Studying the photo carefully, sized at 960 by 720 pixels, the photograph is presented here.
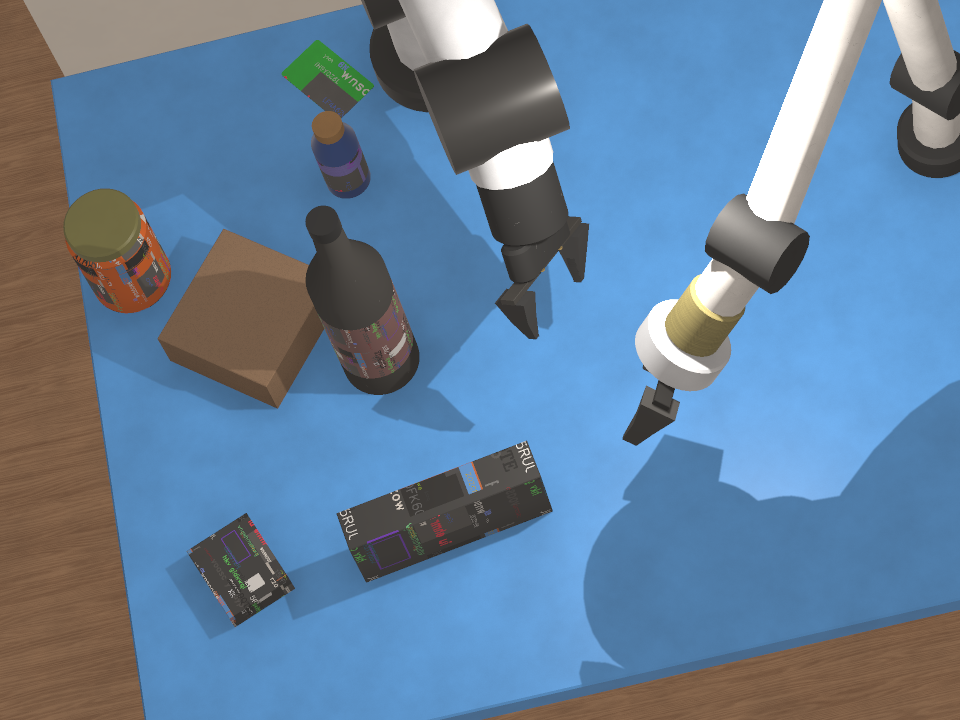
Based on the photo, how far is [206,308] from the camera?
2982 millimetres

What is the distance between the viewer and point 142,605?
2.921 m

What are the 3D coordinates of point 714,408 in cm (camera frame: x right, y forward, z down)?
(22.3, 291.8, 4.6)

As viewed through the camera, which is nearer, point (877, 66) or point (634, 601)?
point (634, 601)

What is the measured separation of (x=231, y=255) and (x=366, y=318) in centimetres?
23.3

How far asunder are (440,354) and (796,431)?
357mm

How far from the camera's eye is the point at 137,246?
2958 mm

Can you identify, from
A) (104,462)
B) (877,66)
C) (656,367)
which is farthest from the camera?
(104,462)

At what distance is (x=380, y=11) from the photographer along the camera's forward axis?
292.4 cm

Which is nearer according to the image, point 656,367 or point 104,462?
point 656,367

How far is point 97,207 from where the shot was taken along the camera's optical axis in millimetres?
2961

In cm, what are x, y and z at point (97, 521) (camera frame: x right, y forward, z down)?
(-49.2, 394.0, 20.8)

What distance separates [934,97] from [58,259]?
63.12 inches

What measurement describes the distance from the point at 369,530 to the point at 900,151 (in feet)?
2.119

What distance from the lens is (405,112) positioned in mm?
3102

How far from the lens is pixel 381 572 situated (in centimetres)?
288.7

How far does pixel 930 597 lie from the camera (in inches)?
110.59
